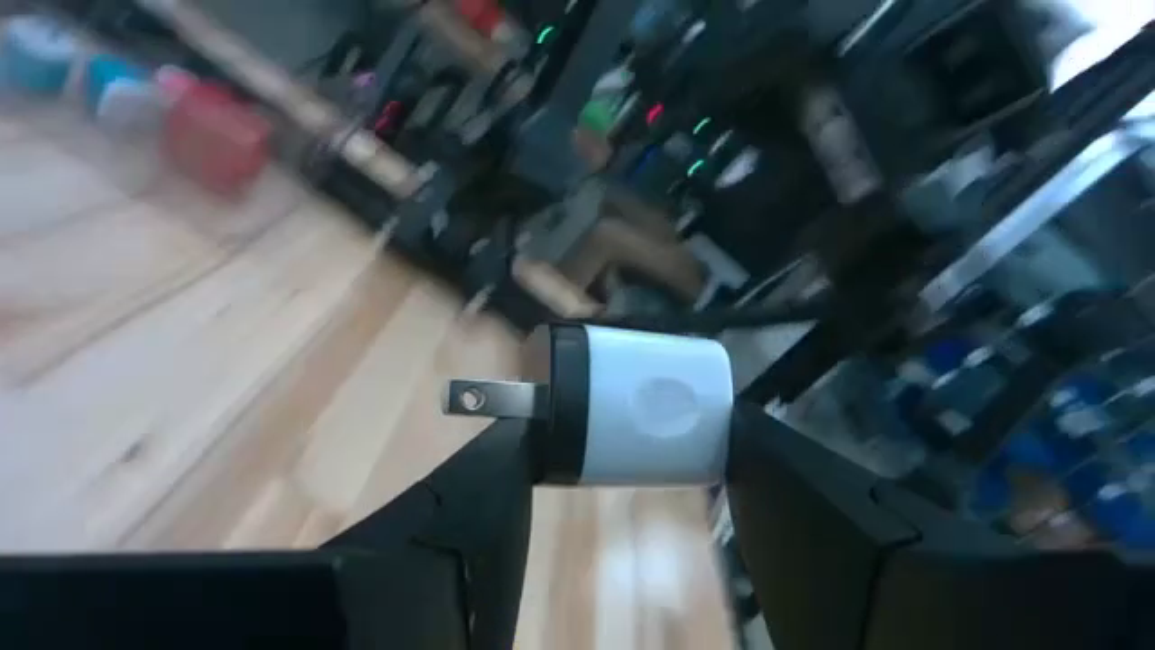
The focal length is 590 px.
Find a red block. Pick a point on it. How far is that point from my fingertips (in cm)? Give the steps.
Where the fingertips would meet: at (635, 433), depth ≈ 11.0 cm
Red block: at (219, 134), depth ≈ 42.1 cm
Ahead = object depth - fingertip depth = 42.1 - 11.0 = 31.1 cm
Right of the fingertips ≈ -27.3 cm
Down from the fingertips ≈ -16.2 cm
Total distance = √(ahead² + right² + down²) = √(31.1² + (-27.3)² + (-16.2)²) = 44.4 cm
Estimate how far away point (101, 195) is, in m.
0.377
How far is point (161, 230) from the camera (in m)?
0.389
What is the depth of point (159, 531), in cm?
26.0
